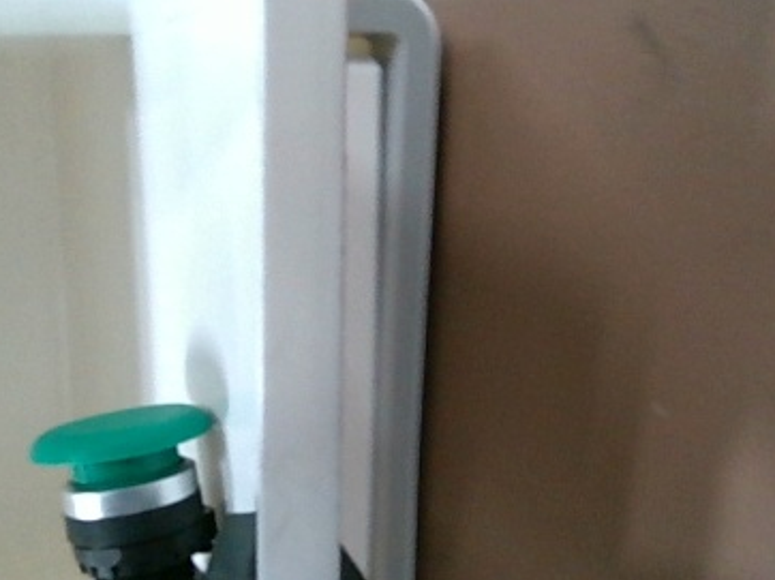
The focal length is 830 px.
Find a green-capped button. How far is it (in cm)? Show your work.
Pixel: (120, 448)
Endpoints: (36, 464), (203, 434)
Span in the image = sqrt((203 - 36)**2 + (464 - 434)**2) = 170 px
Physical span ~ 3.3 cm
Distance = focal length * physical span / span in the image = 830 * 3.3 / 170 = 16.1 cm
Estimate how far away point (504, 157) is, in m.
0.22
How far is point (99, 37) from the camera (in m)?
0.23
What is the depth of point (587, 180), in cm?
19.0
